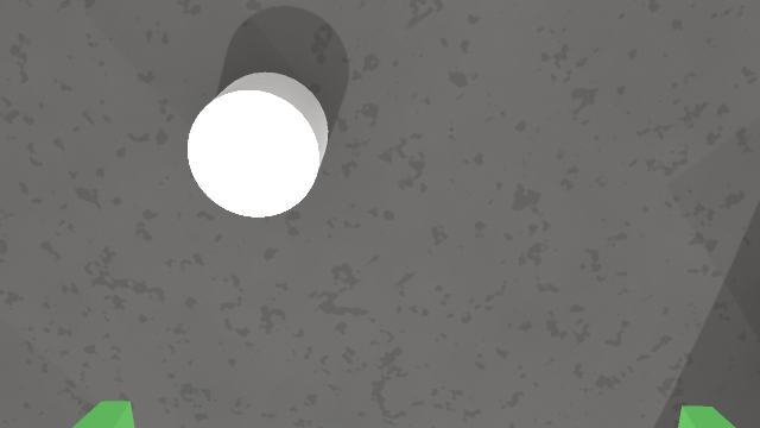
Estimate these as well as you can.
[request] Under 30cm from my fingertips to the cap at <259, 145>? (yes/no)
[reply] Yes.
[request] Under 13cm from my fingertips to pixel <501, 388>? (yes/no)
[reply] No.
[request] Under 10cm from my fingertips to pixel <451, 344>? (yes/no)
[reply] No.
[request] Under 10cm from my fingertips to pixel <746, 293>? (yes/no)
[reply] No.
